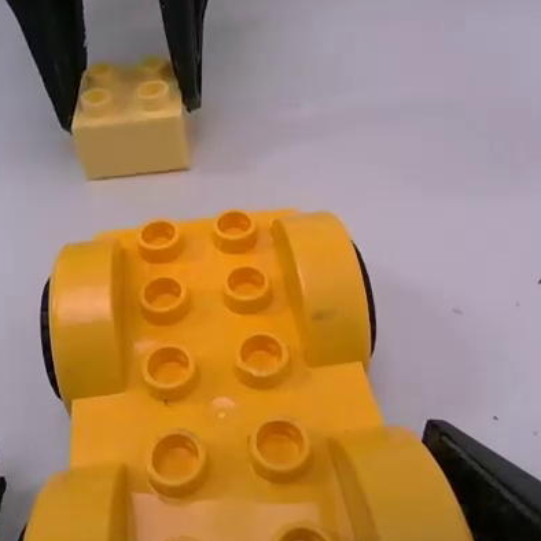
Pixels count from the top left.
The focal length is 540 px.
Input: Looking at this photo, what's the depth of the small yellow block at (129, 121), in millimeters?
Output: Approximately 153 millimeters.
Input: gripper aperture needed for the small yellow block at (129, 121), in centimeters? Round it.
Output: 3 centimeters, roughly.
